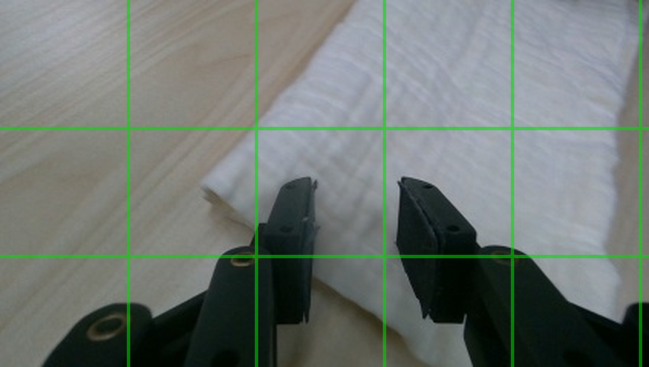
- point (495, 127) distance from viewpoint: 15.5cm
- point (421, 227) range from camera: 8.0cm
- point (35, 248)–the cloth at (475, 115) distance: 18.1cm
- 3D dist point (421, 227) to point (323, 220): 3.6cm
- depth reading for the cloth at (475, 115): 15.6cm
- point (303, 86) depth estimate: 14.6cm
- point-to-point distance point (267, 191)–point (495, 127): 11.3cm
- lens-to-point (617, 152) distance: 16.5cm
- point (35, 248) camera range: 10.7cm
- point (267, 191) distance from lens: 10.8cm
